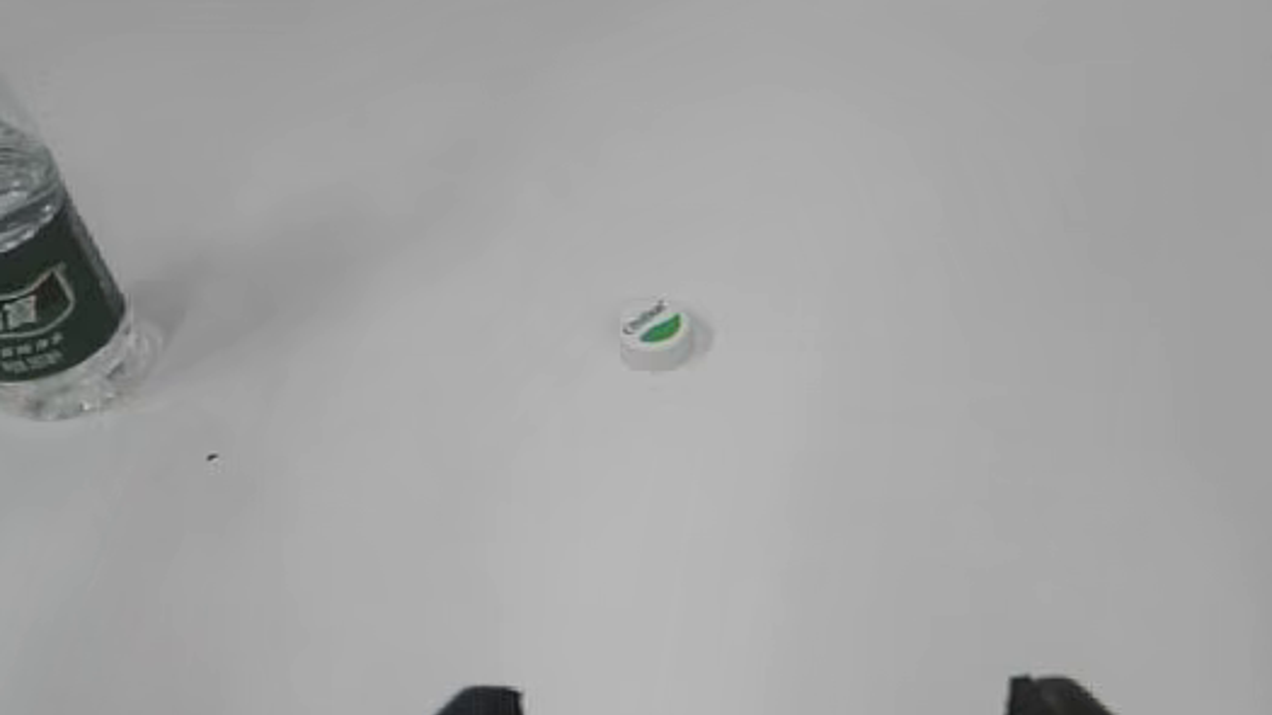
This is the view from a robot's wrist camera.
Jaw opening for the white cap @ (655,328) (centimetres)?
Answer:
2.8 centimetres.
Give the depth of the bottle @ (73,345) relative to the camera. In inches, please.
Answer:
16.8 inches.
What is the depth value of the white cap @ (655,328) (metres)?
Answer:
0.480 metres.
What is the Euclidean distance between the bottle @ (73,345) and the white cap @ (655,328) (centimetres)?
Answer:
20.8 centimetres.
